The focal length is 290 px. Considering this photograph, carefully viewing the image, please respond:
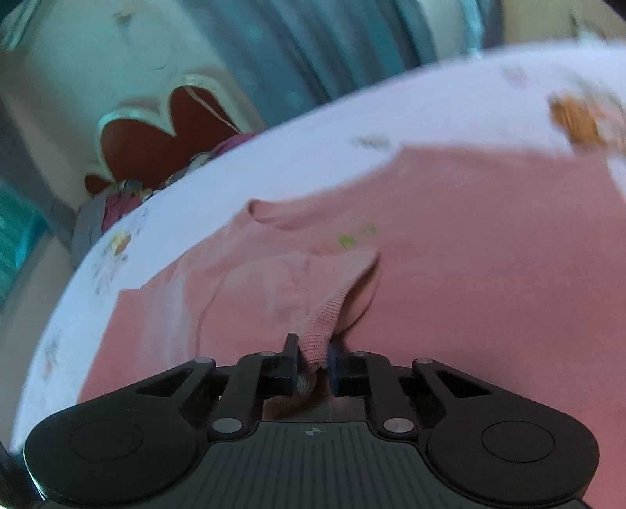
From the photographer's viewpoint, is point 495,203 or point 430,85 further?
point 430,85

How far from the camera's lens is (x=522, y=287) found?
0.456 feet

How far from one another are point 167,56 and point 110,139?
0.68 meters

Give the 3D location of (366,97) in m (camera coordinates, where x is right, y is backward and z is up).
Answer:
(0.083, -0.385, 0.266)

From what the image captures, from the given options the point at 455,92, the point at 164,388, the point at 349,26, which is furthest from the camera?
the point at 349,26

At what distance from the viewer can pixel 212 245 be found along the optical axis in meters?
0.32

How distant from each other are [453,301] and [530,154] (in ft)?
0.53

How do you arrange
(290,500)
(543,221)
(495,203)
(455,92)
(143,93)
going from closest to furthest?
(290,500)
(543,221)
(495,203)
(455,92)
(143,93)

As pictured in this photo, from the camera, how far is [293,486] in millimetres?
40

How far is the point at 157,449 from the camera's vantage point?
0.04 m

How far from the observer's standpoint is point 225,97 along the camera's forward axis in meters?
1.19

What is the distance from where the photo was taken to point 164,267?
0.36 m

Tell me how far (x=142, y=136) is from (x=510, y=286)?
1.81 metres

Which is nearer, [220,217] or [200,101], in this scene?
[220,217]

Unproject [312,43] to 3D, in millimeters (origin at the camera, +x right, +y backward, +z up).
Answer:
(0, -924, 926)

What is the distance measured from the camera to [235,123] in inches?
50.96

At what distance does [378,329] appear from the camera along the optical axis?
0.548 feet

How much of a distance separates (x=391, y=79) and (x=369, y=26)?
25.8 centimetres

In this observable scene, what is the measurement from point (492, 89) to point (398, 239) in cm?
26.6

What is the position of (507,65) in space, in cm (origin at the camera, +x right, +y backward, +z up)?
(28.1, -27.0, 29.5)

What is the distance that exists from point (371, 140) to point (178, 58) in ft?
4.43

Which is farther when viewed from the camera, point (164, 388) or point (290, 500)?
point (164, 388)

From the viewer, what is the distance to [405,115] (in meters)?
0.30
